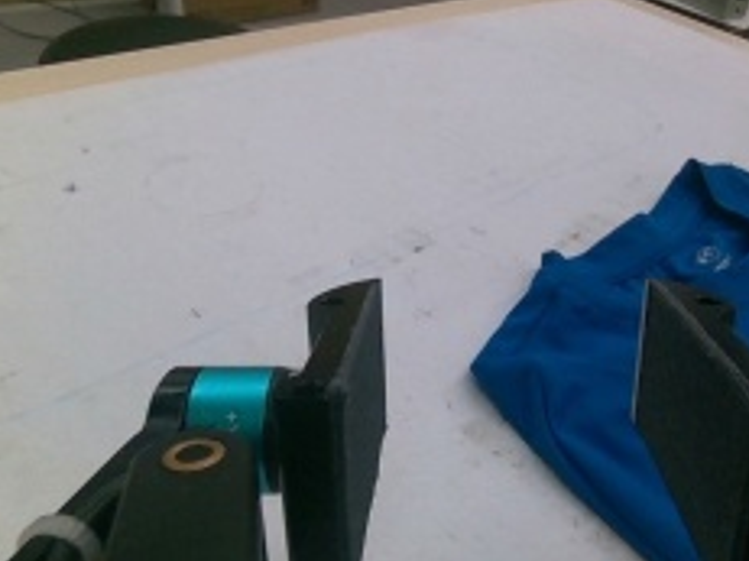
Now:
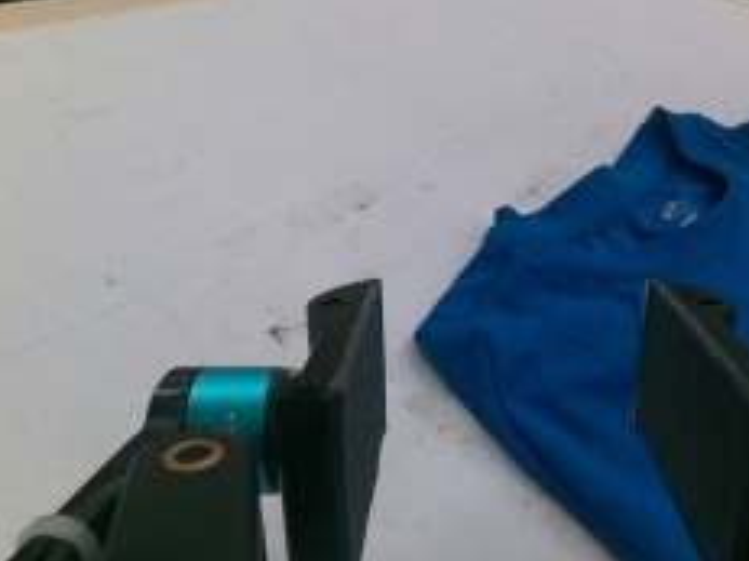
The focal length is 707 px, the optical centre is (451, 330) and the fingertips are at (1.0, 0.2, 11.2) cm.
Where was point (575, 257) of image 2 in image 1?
[616, 298]
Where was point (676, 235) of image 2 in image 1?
[710, 278]
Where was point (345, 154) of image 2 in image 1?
[401, 199]
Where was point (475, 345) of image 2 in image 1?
[527, 378]
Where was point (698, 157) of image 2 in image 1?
[731, 205]
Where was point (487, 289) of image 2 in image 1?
[536, 327]
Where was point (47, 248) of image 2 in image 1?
[138, 282]
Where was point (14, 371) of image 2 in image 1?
[116, 392]
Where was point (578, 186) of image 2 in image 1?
[618, 232]
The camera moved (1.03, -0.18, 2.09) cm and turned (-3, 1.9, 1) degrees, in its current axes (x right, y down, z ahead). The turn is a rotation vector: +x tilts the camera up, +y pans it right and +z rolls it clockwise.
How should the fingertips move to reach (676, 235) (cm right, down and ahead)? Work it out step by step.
Same point in image 1: (710, 278)
Lens distortion: small
Corrected for the turn = (710, 278) rotated by (3, -1.9, -1) degrees = (684, 237)
Shift in x = 684 − 676 = 8 px, too small to triangulate
Estimated depth ≈ 27.3 cm
Right of the camera = (x − centre x) × depth ÷ focal length = (676 − 451) × 27.3 ÷ 707 = 8.7 cm
Down from the camera = (y − centre y) × depth ÷ focal length = (235 − 330) × 27.3 ÷ 707 = -3.7 cm
From the fingertips = (right, down, depth) − fingertips = (8.7, -3.7, 27.3) − (1.0, 0.2, 11.2) = (7.7, -3.9, 16.1) cm
Is that point where the fingertips would close? no
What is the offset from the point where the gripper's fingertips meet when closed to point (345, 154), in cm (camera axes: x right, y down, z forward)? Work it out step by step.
Same point in image 1: (401, 199)
Lens distortion: small
Corrected for the turn = (401, 199) rotated by (3, -1.9, -1) degrees = (374, 161)
Shift in x = 374 − 345 = 29 px
Pixels from centre = 374 − 451 = -77 px
Depth = (focal length × move right − pixels from centre × move ahead) ÷ shift = (707 × 1.03 − (-77) × 2.09) ÷ 29 = (728.21 − (-160.93)) ÷ 29 = 889.14 ÷ 29 = 30.7 cm
Right of the camera = (x − centre x) × depth ÷ focal length = (345 − 451) × 30.7 ÷ 707 = -4.6 cm
Down from the camera = (y − centre y) × depth ÷ focal length = (154 − 330) × 30.7 ÷ 707 = -7.6 cm
From the fingertips = (right, down, depth) − fingertips = (-4.6, -7.6, 30.7) − (1.0, 0.2, 11.2) = (-5.6, -7.8, 19.5) cm
Is that point where the fingertips would close? no
